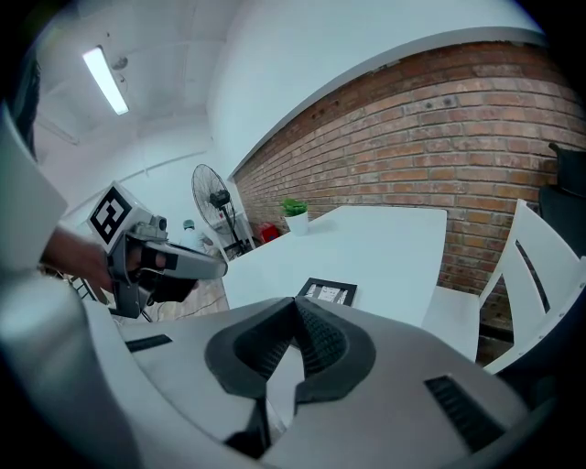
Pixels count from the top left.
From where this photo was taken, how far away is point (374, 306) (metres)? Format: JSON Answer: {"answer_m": 0.209}
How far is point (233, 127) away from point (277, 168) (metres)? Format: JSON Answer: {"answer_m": 0.904}
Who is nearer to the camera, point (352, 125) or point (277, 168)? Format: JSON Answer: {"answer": "point (352, 125)"}
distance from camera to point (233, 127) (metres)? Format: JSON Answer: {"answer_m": 1.428}
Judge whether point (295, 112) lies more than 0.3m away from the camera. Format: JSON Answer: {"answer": true}
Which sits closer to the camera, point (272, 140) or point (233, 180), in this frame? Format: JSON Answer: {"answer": "point (272, 140)"}
